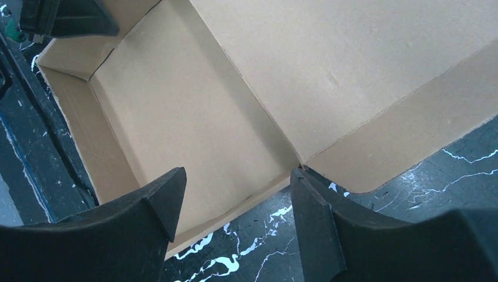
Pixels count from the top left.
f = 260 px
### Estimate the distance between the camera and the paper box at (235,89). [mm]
262 millimeters

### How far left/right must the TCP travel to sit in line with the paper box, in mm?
Left by 5 millimeters

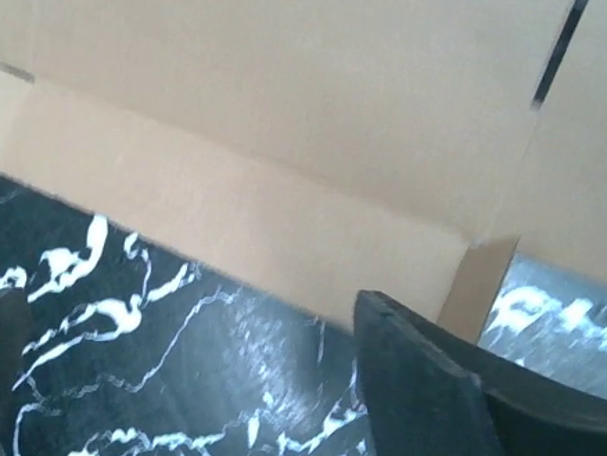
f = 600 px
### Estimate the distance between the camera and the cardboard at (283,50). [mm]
286 millimeters

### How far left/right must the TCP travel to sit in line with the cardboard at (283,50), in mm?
Right by 42 millimeters

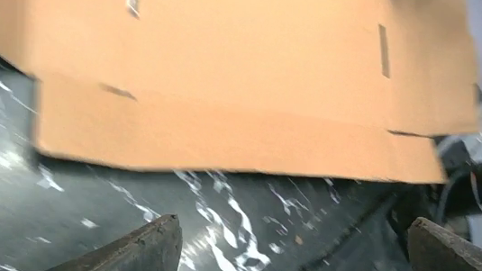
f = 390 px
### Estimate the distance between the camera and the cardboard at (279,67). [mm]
357 millimeters

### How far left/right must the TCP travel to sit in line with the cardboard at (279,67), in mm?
Left by 16 millimeters

